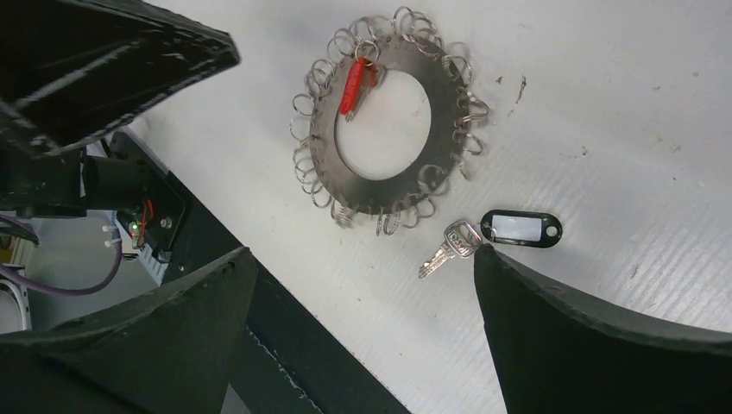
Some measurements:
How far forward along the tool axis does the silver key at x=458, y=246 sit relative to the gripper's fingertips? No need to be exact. I'd say 6 cm.
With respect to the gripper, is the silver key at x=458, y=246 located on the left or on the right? The silver key at x=458, y=246? right.
